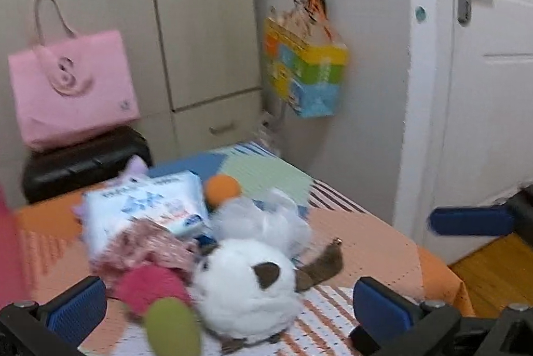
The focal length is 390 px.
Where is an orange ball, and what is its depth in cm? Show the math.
Location: (217, 188)
Edge pixels: (205, 197), (237, 180)
Apparent span = √((237 - 205)² + (197 - 180)²) = 36 px
True span ≈ 3.9 cm
Depth = focal length × true span / apparent span = 390 × 3.9 / 36 = 42.2 cm
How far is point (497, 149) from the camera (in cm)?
96.7
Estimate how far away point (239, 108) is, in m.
1.34
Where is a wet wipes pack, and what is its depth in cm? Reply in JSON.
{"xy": [171, 200], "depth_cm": 36.4}
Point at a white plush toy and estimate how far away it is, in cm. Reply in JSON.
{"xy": [246, 287], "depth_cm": 24.4}
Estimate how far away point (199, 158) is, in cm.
55.9
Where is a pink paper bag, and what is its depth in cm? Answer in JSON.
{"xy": [73, 88], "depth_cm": 91.6}
